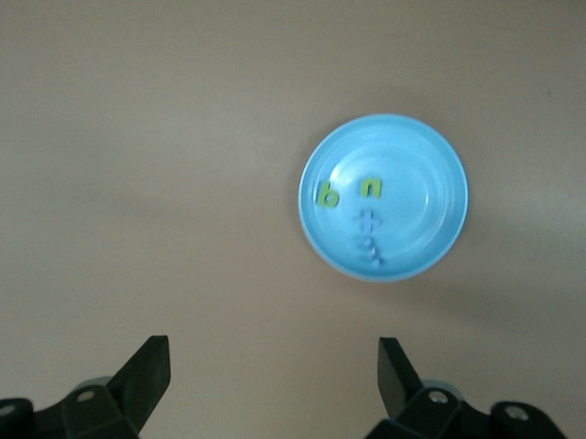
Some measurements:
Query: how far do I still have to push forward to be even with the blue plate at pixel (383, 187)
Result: 29.0 centimetres.
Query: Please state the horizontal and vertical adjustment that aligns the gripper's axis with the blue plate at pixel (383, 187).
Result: Right by 11.9 centimetres, up by 8.2 centimetres.
